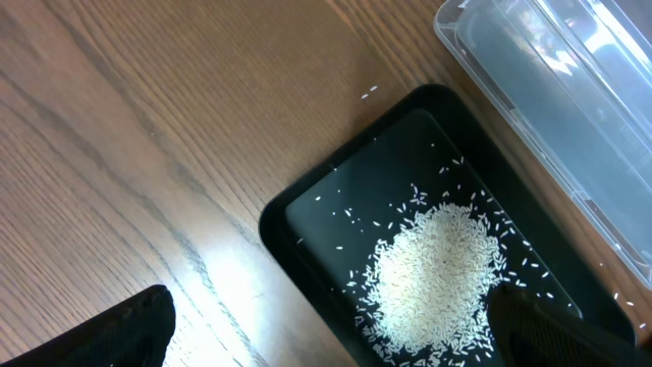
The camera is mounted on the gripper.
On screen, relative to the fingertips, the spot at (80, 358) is lower.
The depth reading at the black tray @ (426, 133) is 29.0 centimeters.
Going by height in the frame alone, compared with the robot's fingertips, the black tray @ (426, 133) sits higher.
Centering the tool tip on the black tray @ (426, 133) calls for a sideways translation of 8.6 centimeters to the right.
